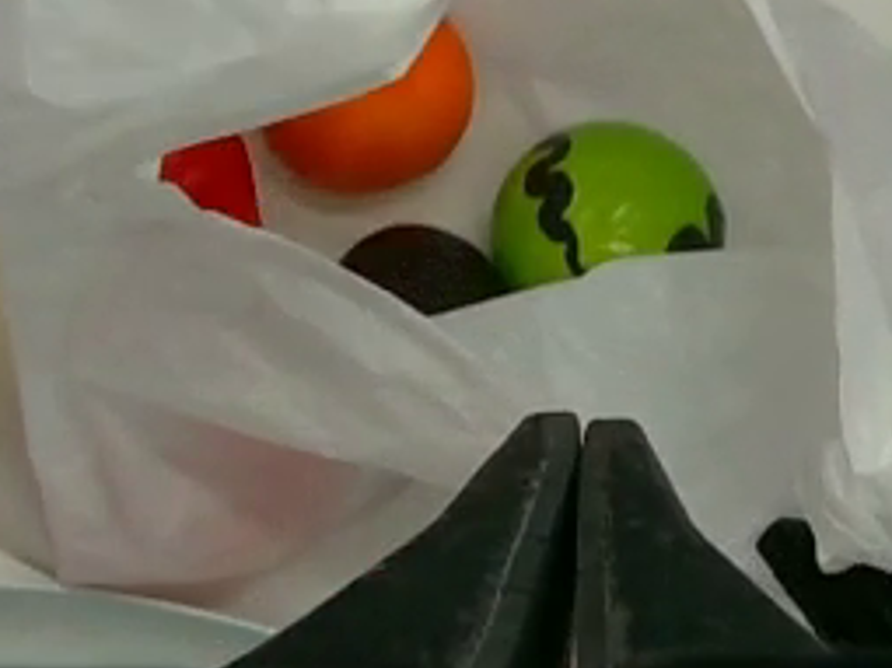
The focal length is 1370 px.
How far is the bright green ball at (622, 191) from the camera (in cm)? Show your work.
Real span ≈ 7.7 cm
Edge pixels: (491, 221), (706, 173)
Span in pixels = √((706 - 491)² + (221 - 173)²) = 220 px
Distance from the camera = focal length × real span / span in pixels = 1370 × 7.7 / 220 = 48.0 cm
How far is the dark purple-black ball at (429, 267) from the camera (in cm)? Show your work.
Real span ≈ 4.3 cm
Edge pixels: (376, 236), (481, 299)
Span in pixels = √((481 - 376)² + (299 - 236)²) = 122 px
Distance from the camera = focal length × real span / span in pixels = 1370 × 4.3 / 122 = 48.3 cm
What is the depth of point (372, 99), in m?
0.475
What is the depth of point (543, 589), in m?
0.096
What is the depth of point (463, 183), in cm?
52.4
